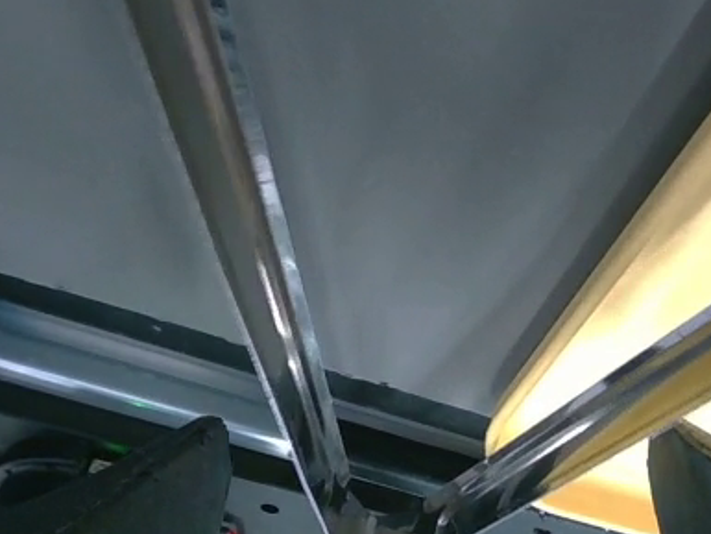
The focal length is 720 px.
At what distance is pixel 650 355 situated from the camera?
120 mm

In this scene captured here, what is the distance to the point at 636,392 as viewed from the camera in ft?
0.398

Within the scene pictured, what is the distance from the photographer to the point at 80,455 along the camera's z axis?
21.4 centimetres

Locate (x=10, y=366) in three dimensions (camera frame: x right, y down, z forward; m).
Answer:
(-0.098, 0.029, 0.213)

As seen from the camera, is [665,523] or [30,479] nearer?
[665,523]

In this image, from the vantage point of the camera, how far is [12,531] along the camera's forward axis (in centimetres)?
8.8

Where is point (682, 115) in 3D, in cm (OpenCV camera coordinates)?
(5.6, -2.6, 12.1)

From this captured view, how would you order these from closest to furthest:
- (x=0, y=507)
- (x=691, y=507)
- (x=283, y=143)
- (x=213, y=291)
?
(x=691, y=507)
(x=283, y=143)
(x=213, y=291)
(x=0, y=507)

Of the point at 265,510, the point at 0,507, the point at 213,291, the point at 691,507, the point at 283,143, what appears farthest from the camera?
the point at 265,510

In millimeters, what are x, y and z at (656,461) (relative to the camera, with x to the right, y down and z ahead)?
(59, 38, 134)

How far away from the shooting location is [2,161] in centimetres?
16.0

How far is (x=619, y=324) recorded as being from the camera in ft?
0.505

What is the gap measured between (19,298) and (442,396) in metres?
0.114

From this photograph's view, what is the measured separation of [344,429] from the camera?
212 mm

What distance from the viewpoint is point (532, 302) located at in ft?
0.520

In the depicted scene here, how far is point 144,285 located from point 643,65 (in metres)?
0.122

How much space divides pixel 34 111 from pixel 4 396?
0.105 m

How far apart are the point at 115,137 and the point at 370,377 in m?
0.084

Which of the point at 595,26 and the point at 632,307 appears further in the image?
the point at 632,307

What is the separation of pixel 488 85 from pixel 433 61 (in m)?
0.010

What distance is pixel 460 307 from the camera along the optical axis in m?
0.165

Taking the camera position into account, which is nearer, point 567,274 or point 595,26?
point 595,26

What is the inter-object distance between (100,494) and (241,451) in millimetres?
124
